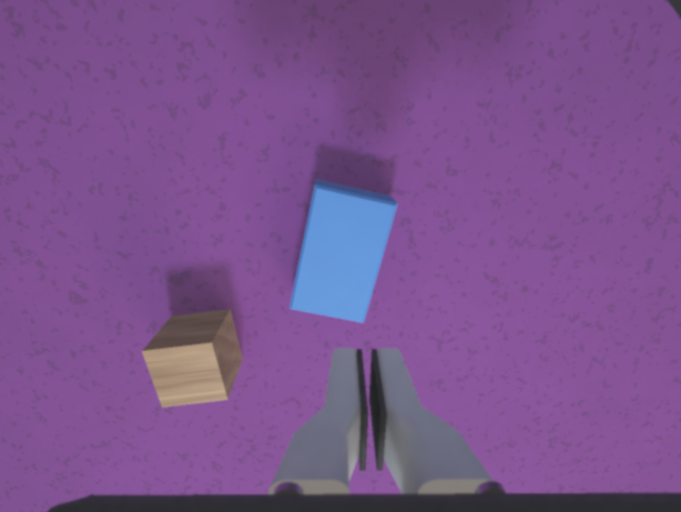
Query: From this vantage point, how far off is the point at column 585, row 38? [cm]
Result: ~16.1 centimeters
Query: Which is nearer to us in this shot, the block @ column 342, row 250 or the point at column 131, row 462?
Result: the block @ column 342, row 250
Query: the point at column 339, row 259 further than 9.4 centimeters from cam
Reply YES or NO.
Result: YES
